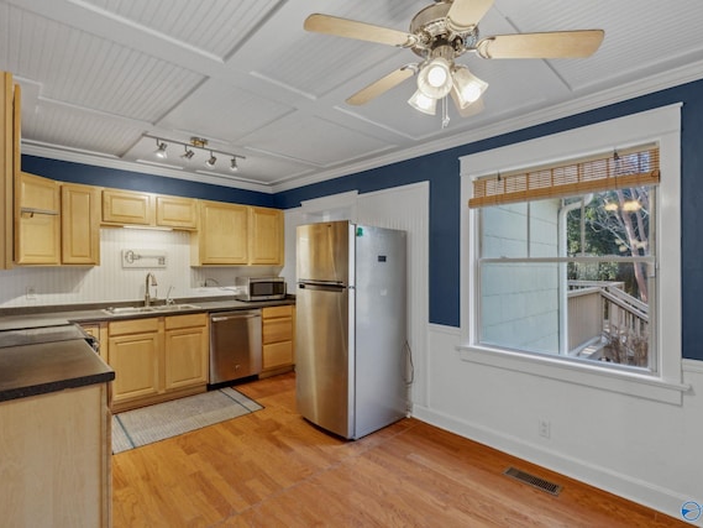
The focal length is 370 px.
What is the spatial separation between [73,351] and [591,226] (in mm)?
3176

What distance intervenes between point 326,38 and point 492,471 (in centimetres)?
283

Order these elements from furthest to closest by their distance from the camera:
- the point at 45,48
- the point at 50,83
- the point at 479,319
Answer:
the point at 479,319 > the point at 50,83 > the point at 45,48

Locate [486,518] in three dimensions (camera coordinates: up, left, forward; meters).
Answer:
(-1.43, -0.76, 2.05)

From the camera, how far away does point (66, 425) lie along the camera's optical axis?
145 cm

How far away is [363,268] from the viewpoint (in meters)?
3.04

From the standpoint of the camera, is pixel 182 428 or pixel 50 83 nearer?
pixel 50 83

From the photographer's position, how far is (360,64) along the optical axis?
2.00 metres

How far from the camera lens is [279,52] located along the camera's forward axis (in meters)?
1.90

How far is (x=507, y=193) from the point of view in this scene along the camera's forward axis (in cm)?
276

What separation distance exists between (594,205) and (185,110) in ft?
9.59

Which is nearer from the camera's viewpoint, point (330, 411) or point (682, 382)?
point (682, 382)

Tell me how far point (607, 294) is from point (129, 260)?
451 centimetres

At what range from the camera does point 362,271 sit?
9.92 feet

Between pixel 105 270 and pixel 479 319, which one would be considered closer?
pixel 479 319

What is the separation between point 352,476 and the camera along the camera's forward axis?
2.48m

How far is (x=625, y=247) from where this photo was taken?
231cm

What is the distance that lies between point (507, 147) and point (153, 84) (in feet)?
8.04

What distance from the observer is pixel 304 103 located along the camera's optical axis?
2497 millimetres

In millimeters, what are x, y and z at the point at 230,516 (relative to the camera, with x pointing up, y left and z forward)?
(-1428, 683, 2100)

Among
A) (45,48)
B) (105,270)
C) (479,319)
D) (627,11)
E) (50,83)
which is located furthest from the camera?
(105,270)

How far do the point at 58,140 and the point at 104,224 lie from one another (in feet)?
2.72

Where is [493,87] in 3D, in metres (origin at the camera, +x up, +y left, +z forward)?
(1.09, -0.88, 2.24)
